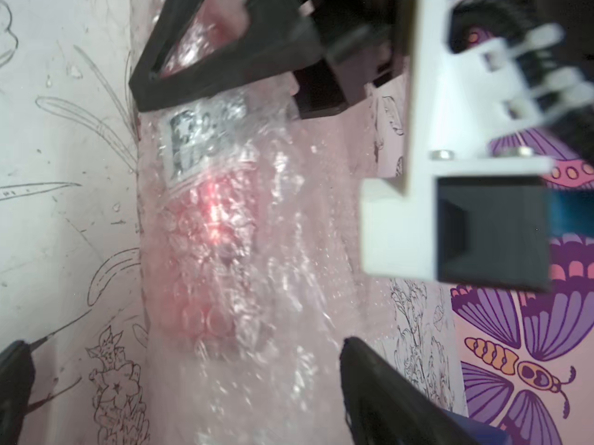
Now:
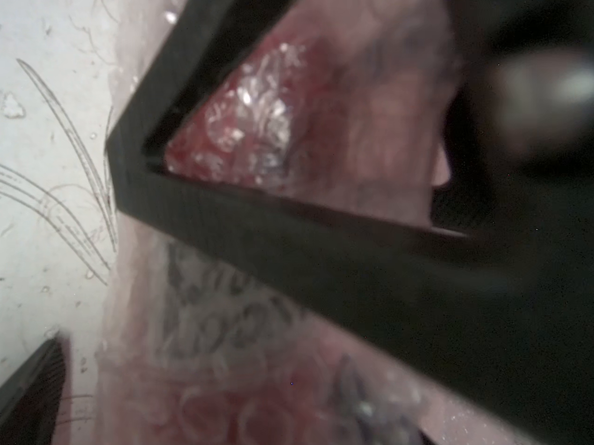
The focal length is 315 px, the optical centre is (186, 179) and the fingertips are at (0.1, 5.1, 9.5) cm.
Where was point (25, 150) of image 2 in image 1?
[85, 96]
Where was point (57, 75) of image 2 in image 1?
[95, 54]
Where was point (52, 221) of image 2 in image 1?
[105, 138]
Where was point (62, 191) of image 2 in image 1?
[108, 120]
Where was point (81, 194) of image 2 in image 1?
[118, 122]
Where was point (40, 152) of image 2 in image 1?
[93, 97]
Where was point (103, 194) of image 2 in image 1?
[129, 122]
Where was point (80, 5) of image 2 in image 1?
[100, 16]
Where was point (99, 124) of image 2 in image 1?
[120, 82]
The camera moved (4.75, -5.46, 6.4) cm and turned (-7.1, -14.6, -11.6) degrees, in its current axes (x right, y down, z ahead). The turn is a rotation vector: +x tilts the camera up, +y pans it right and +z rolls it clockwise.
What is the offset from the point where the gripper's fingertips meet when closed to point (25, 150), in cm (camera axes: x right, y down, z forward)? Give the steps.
Same point in image 1: (85, 96)
Lens distortion: small
Corrected for the turn = (85, 96) rotated by (7.1, 14.6, 11.6) degrees = (188, 46)
Parallax in x = 188 - 25 = 163 px
Pixels from centre = 188 - 186 = 2 px
Depth = (focal length * move right - pixels from centre * move ahead) / parallax = (315 * 4.75 - 2 * 6.4) / 163 = (1496.25 - 12.8) / 163 = 1483.45 / 163 = 9.1 cm
Right of the camera = (x - centre x) * depth / focal length = (25 - 186) * 9.1 / 315 = -4.7 cm
Down from the camera = (y - centre y) * depth / focal length = (150 - 179) * 9.1 / 315 = -0.8 cm
From the fingertips = (right, down, depth) - fingertips = (-4.7, -0.8, 9.1) - (0.1, 5.1, 9.5) = (-4.8, -5.9, -0.4) cm
Between the fingers? no
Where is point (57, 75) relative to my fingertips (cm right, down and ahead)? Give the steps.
Same point in image 1: (95, 54)
Lens distortion: small
Corrected for the turn = (95, 54) rotated by (7.1, 14.6, 11.6) degrees = (206, 3)
Parallax in x = 206 - 57 = 149 px
Pixels from centre = 206 - 186 = 20 px
Depth = (focal length * move right - pixels from centre * move ahead) / parallax = (315 * 4.75 - 20 * 6.4) / 149 = (1496.25 - 128) / 149 = 1368.25 / 149 = 9.2 cm
Right of the camera ≈ -3.8 cm
Down from the camera ≈ -2.8 cm
From the fingertips = (right, down, depth) - fingertips = (-3.8, -2.8, 9.2) - (0.1, 5.1, 9.5) = (-3.9, -7.9, -0.3) cm
Between the fingers? no
